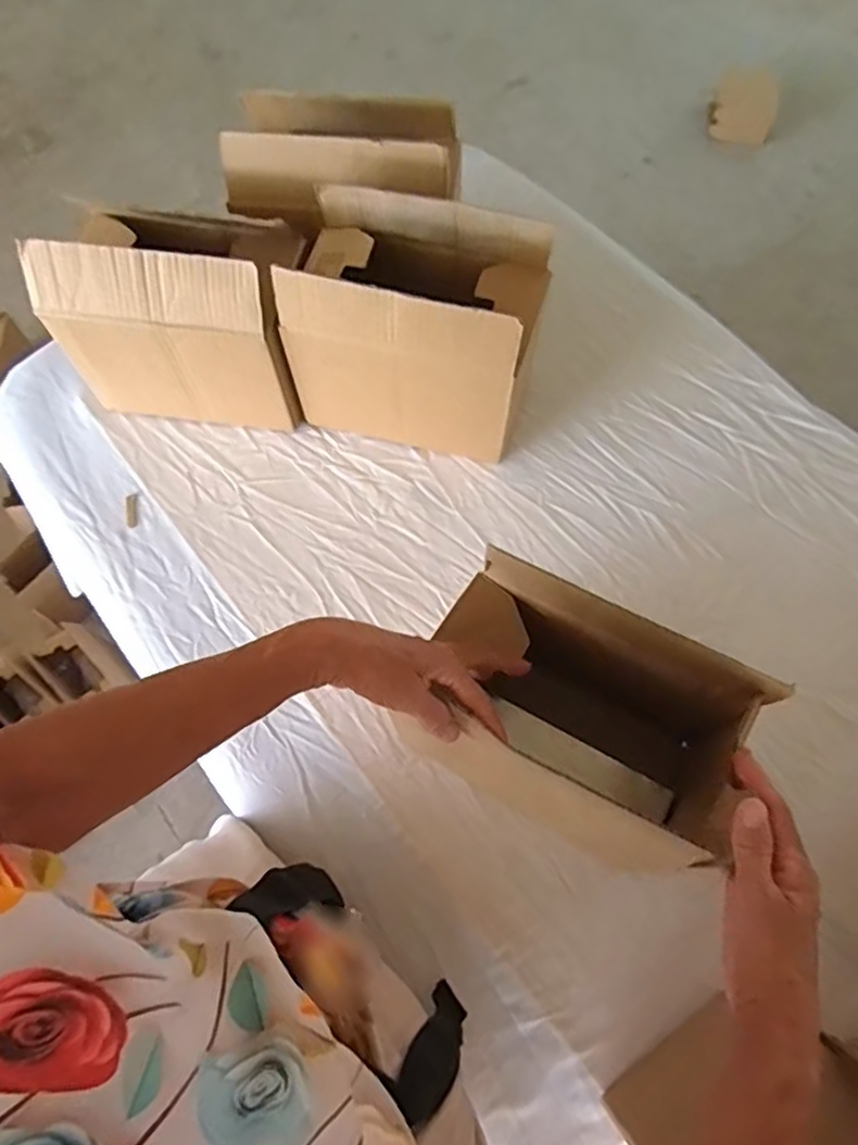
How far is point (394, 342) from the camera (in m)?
0.614
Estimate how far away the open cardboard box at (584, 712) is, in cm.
53.5
